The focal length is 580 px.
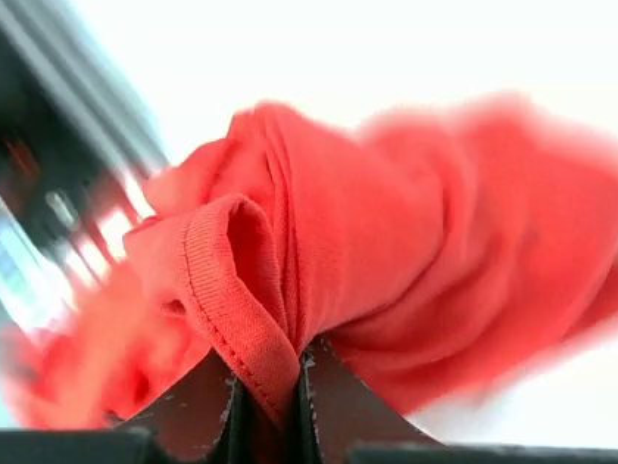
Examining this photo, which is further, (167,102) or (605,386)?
(167,102)

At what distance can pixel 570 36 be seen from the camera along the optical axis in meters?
0.317

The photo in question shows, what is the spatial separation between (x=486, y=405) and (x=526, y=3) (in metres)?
0.223

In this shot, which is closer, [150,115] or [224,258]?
[224,258]

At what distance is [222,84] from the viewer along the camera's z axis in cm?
37.7

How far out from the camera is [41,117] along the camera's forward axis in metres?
0.385

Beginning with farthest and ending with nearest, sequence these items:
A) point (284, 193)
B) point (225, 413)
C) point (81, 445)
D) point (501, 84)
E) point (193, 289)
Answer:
point (501, 84)
point (284, 193)
point (193, 289)
point (225, 413)
point (81, 445)

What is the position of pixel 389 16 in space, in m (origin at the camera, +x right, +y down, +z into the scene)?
(0.048, -0.129, 0.348)

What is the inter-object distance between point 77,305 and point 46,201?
0.252ft

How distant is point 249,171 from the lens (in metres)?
0.150

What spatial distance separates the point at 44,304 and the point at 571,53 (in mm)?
364

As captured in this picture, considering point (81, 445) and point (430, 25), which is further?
point (430, 25)

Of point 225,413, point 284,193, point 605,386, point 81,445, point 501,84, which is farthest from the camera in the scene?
point 501,84

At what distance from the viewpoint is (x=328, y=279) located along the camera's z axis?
136 millimetres

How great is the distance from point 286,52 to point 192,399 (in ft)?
1.026

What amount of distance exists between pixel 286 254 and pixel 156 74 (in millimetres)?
300

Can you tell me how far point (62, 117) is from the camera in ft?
1.299

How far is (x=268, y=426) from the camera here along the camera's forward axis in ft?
0.282

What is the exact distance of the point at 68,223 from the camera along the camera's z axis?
388 mm

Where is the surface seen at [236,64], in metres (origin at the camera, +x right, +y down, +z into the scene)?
(-0.048, -0.109, 0.376)

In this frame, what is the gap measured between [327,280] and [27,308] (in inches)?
13.07

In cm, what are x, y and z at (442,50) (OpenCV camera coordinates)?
(7.7, -10.5, 33.7)

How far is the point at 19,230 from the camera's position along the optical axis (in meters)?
0.398
